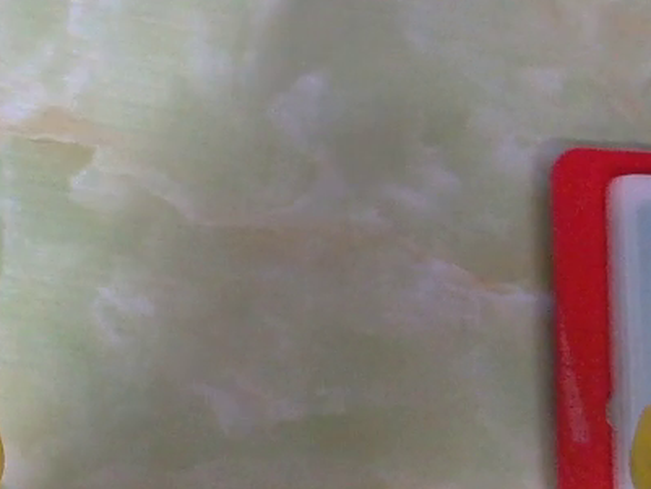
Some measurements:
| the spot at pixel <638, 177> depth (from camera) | 5.3 in |
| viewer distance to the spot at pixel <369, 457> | 5.0 in |
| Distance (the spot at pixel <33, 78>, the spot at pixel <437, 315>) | 3.6 in |
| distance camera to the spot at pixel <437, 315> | 5.2 in |
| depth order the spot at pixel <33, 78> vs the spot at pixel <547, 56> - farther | the spot at pixel <547, 56> |
